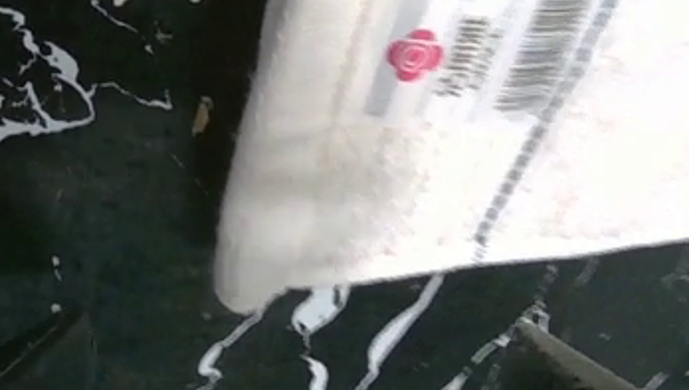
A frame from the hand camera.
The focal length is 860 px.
- Looking at this photo, would you say the point at (x=90, y=165) is nearer to the camera than the point at (x=400, y=365)? Answer in JSON.
- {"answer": true}
- Let me know the depth of the point at (x=337, y=165). Use inches. Answer in JSON.
- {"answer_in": 5.9}
- Depth reading at the point at (x=686, y=196) in inches? Answer in JSON.
- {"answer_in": 8.5}
- what depth is the point at (x=519, y=329) at
Use inches. Answer in JSON.
- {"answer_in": 9.4}
- Range to the point at (x=462, y=137) in inches? Answer in JSON.
- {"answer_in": 6.4}
